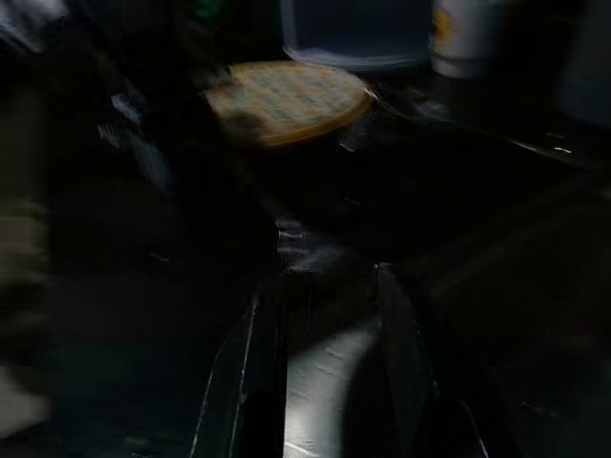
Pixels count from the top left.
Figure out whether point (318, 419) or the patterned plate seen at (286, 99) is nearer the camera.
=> point (318, 419)
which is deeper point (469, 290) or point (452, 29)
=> point (452, 29)
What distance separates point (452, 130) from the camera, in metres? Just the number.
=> 0.316
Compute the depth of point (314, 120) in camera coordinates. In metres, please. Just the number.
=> 0.314
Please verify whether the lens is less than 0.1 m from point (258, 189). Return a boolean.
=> False
